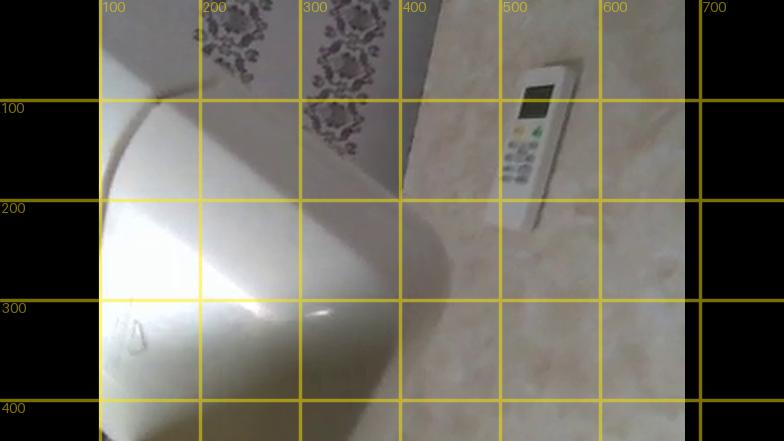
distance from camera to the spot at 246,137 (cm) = 7.7
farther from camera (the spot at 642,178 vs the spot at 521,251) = spot at 521,251
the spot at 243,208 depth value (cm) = 7.1
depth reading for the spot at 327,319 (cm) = 6.7
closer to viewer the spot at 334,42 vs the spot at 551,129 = spot at 551,129
